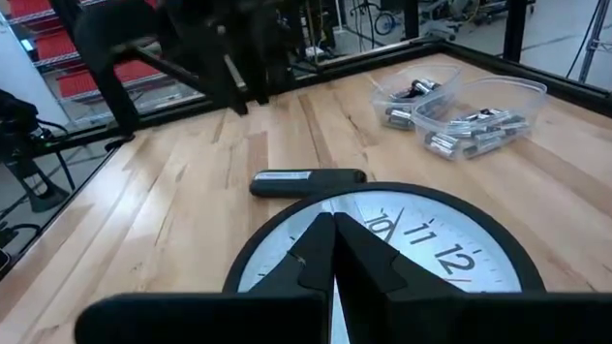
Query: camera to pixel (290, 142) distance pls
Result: 48.5 cm
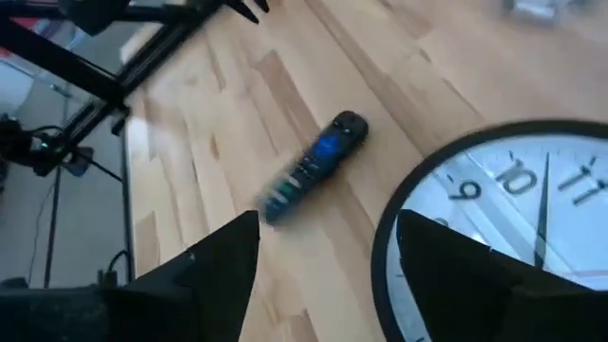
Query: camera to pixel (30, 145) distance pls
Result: 65.0 cm
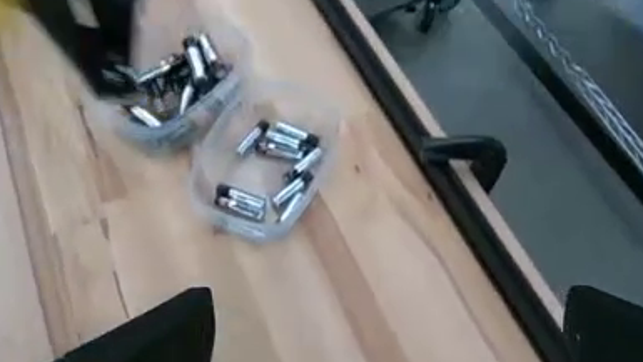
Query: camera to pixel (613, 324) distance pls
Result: 8.7 cm
